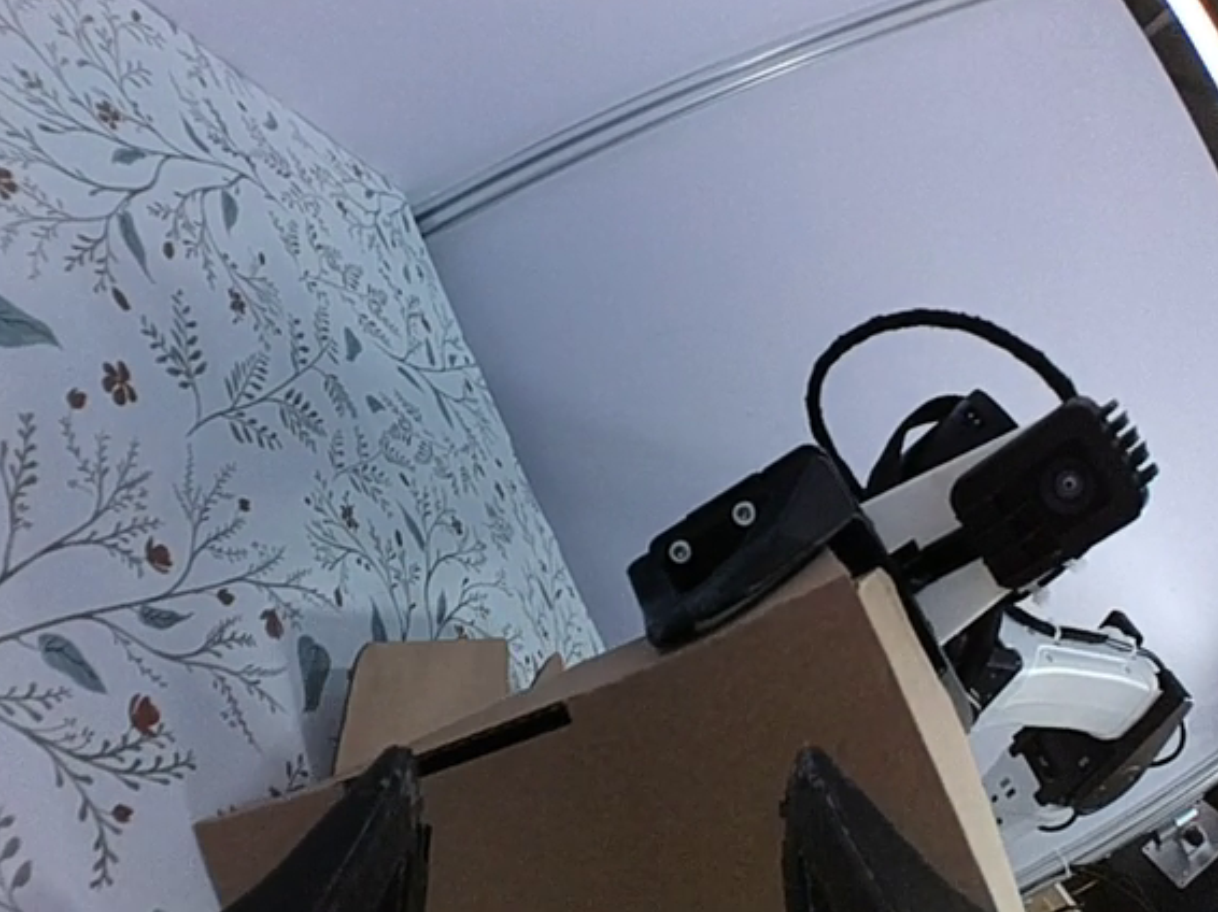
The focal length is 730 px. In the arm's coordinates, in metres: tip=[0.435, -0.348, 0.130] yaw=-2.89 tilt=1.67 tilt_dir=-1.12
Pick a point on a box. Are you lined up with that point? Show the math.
Box: pixel (601, 803)
Going straight down, the gripper lands at: (60, 902)
Error right in the picture ~ 0.036 m
Error up in the picture ~ 0.041 m
Picture right, in the arm's axes = (cos(yaw), sin(yaw)) = (cos(-2.89), sin(-2.89)) = (-0.969, -0.249)
Picture up, in the arm's axes = (-sin(yaw), cos(yaw)) = (0.249, -0.969)
Move = error right * picture right + error up * picture up = 0.036 * (-0.969, -0.249) + 0.041 * (0.249, -0.969) = (-0.025, -0.049) m
Goal = tip + move = (0.435, -0.348) + (-0.025, -0.049) = (0.410, -0.397) m
Distance to move = sqrt((-0.025)**2 + (-0.049)**2) = 0.055 m
Lined up (within 0.02 m)? 0.055 >= 0.02, so no
